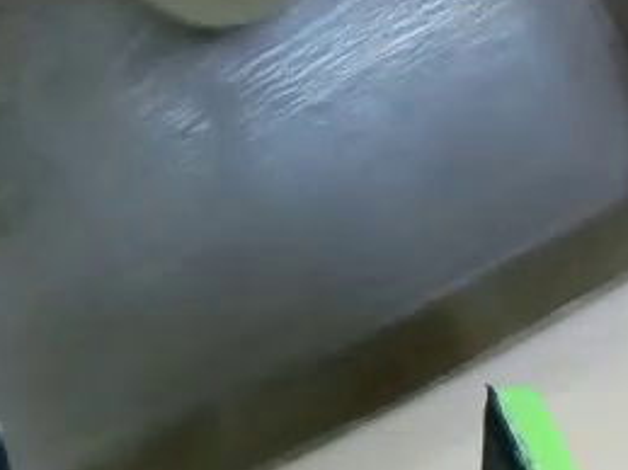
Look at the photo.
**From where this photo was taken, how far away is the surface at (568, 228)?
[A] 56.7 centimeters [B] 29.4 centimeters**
B

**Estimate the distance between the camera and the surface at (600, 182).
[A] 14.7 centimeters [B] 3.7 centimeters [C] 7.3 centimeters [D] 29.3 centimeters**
D

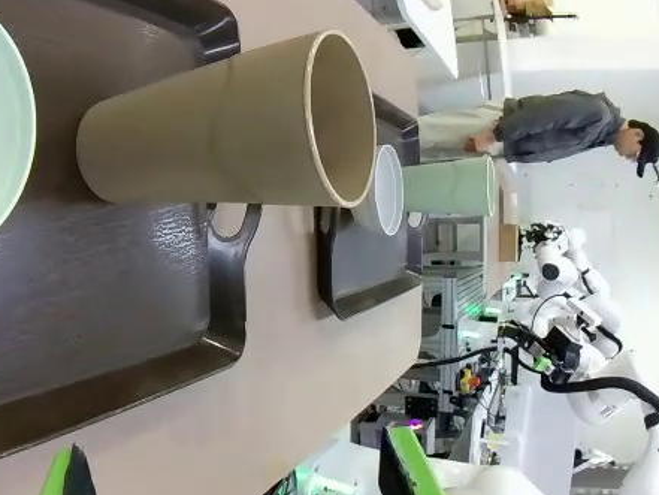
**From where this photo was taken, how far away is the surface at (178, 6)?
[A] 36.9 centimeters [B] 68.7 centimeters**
A

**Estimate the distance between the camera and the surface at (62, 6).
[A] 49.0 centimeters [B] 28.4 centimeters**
B

